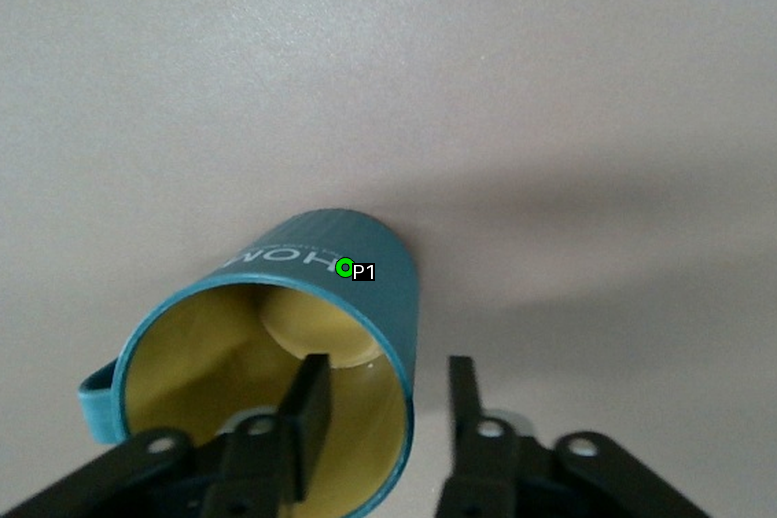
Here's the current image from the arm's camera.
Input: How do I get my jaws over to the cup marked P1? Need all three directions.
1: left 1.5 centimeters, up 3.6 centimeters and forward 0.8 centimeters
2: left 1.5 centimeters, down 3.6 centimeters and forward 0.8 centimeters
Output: 1
